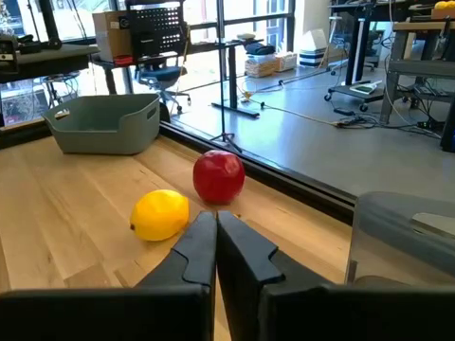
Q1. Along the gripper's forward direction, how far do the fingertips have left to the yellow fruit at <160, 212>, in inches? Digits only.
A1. 7.3

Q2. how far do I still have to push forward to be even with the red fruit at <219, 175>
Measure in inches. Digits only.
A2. 9.7

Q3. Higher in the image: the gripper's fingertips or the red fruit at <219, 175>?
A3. the red fruit at <219, 175>

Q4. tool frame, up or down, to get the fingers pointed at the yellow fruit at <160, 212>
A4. down

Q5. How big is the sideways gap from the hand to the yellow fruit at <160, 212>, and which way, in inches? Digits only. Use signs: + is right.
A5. -1.7

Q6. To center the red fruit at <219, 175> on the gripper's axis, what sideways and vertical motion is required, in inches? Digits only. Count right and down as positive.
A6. 0.9, 3.1

